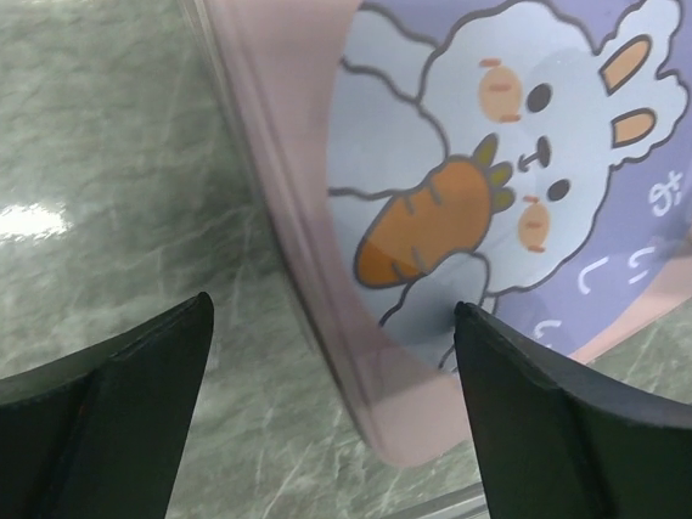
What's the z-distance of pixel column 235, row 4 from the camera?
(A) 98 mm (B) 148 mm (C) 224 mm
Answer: (A) 98 mm
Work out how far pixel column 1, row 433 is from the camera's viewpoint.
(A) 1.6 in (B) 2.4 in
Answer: (B) 2.4 in
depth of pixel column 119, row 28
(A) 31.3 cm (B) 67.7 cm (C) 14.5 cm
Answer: (C) 14.5 cm
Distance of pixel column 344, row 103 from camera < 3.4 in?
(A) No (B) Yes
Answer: (A) No
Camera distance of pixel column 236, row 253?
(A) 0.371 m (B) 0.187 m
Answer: (B) 0.187 m
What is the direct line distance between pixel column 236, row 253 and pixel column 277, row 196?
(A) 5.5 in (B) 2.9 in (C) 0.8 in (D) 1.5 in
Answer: (B) 2.9 in
